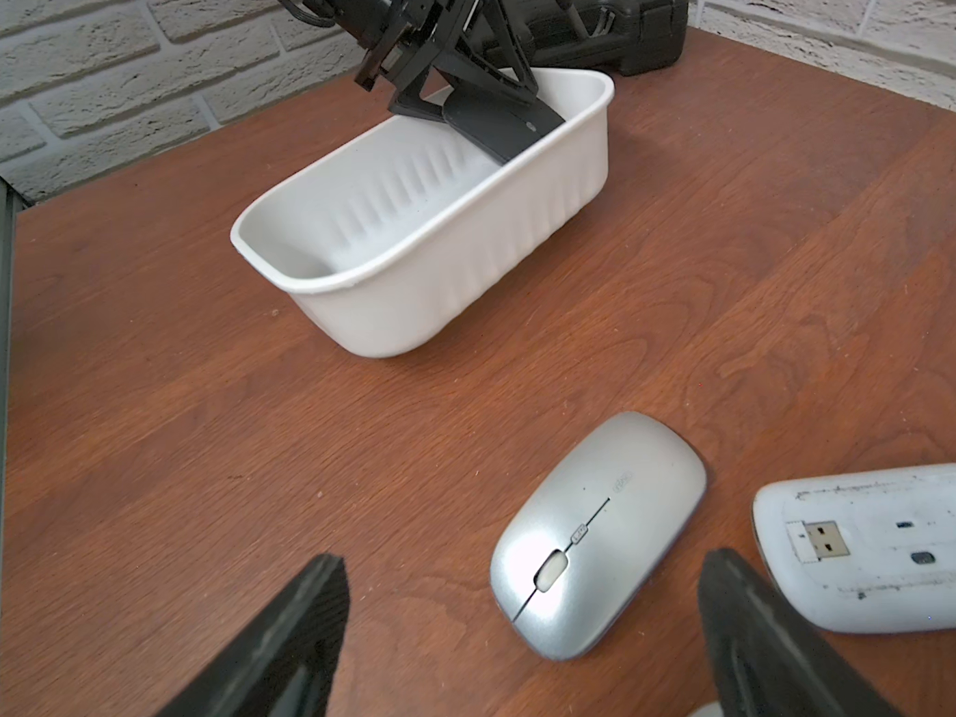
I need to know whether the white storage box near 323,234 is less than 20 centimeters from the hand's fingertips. No
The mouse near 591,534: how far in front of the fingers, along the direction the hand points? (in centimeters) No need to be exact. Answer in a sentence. The fingertips would draw level with the mouse near 591,534 after a forward move of 7 centimeters.
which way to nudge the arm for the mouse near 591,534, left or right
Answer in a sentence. To bring the tool in line with the mouse near 591,534, nudge it right.
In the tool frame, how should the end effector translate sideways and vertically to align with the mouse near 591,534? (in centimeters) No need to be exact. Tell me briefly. You'd move 3 centimeters right and 8 centimeters down.
